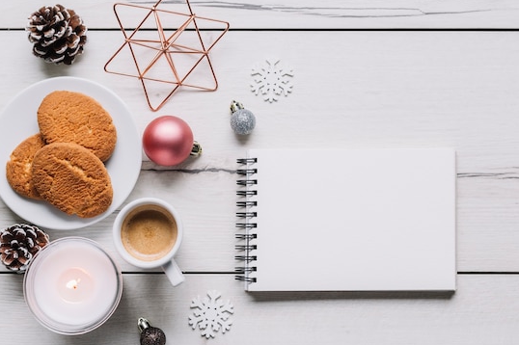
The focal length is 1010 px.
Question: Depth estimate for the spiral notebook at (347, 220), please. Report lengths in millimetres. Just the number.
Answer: 988

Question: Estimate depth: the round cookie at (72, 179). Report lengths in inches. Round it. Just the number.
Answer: 37

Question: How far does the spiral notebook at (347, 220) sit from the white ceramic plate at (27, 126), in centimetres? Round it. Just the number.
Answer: 32

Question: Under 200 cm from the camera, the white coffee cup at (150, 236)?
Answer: yes

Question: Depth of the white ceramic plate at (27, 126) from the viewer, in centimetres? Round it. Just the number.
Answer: 98

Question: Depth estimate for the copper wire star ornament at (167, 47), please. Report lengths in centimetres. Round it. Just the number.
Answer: 98

